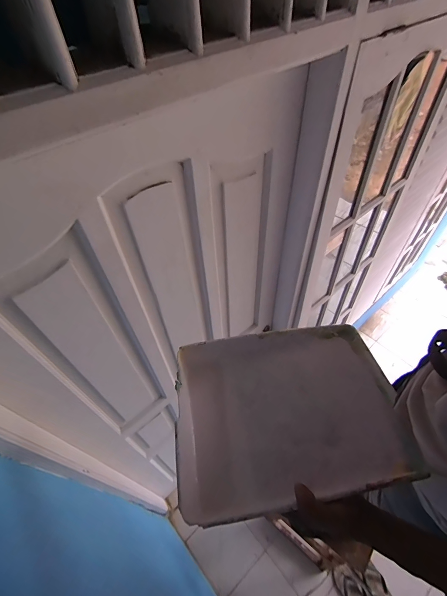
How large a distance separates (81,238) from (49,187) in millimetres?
93

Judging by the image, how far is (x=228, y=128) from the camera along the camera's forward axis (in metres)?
0.536

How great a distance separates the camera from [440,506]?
432 mm

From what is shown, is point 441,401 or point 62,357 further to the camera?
point 62,357

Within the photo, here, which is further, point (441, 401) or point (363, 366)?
point (363, 366)

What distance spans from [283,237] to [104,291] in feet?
2.234

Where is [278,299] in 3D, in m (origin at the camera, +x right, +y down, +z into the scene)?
(0.226, 0.004, 1.217)

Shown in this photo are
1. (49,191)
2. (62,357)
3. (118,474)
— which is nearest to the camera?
(49,191)

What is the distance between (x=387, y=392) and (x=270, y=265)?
27.12 inches

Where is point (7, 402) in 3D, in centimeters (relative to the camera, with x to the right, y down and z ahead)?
(-41.2, 19.9, 56.5)

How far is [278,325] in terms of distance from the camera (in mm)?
1246

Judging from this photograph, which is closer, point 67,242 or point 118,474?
point 67,242

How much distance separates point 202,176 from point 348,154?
0.430 metres

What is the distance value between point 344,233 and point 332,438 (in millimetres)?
729

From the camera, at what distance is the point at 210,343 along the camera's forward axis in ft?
1.866

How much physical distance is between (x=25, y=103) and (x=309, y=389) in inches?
21.60

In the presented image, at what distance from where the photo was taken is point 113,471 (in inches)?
40.57

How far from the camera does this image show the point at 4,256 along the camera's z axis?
415 mm

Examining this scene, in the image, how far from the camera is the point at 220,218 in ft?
2.263

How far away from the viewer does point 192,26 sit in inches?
13.69

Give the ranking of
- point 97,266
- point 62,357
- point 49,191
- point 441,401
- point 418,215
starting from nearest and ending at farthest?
point 441,401 → point 49,191 → point 97,266 → point 62,357 → point 418,215

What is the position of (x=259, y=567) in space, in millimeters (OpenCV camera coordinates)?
(196, 1468, 1618)

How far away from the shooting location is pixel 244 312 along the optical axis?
1.134 metres
